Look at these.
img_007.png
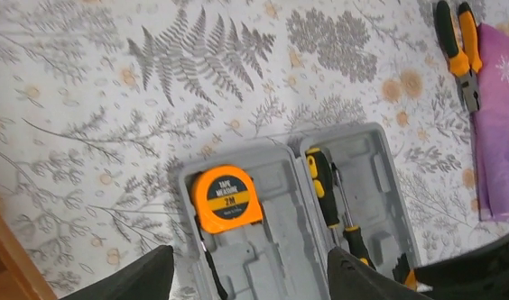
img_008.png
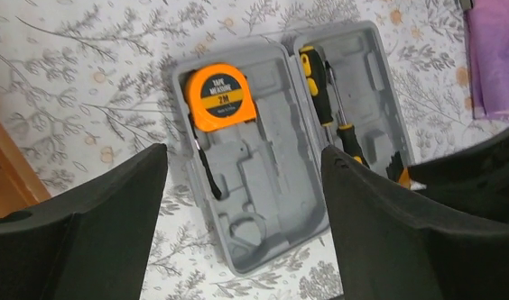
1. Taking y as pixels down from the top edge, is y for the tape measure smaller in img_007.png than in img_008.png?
no
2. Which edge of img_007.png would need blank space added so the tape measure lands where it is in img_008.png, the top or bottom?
bottom
